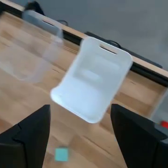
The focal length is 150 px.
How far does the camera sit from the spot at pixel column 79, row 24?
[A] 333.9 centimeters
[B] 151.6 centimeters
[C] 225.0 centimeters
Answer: B
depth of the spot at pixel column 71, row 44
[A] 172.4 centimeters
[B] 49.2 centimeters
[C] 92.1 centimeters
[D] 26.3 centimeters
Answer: B
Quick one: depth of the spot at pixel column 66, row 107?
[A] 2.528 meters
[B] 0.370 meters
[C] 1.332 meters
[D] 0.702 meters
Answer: B
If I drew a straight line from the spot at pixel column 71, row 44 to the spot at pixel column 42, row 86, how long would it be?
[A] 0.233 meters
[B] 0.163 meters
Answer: B
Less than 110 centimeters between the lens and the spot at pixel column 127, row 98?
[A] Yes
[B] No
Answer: A
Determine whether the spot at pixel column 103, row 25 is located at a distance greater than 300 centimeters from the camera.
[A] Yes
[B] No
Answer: B
